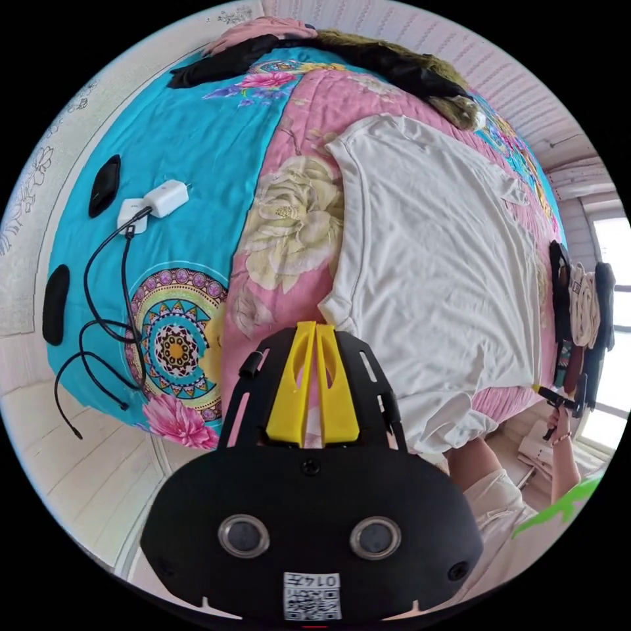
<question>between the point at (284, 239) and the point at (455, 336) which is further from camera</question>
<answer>the point at (455, 336)</answer>
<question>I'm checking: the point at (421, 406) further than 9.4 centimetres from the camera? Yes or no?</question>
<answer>yes</answer>
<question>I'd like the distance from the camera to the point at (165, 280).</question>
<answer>17.5 centimetres</answer>
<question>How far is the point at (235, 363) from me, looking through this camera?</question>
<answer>18.2 centimetres</answer>
